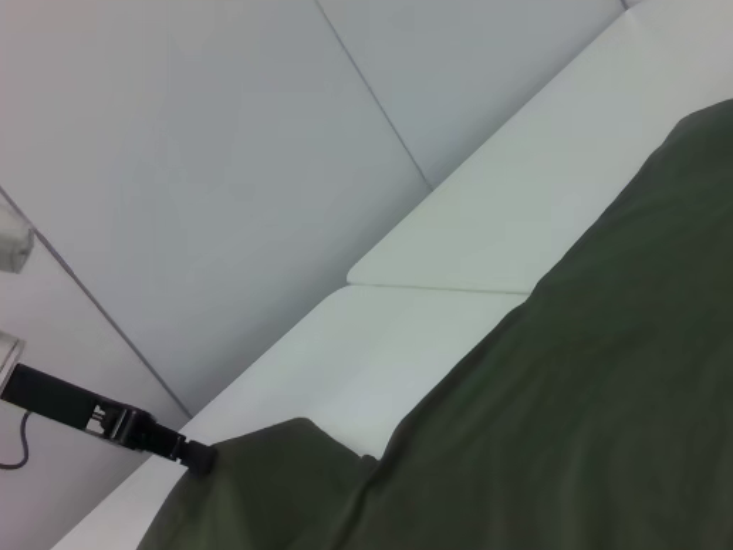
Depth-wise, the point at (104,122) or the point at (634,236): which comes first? The point at (634,236)
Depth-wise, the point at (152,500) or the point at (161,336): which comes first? The point at (152,500)
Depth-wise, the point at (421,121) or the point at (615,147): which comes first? The point at (615,147)
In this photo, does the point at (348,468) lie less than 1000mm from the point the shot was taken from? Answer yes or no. Yes
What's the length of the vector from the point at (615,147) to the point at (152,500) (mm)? Around 523mm
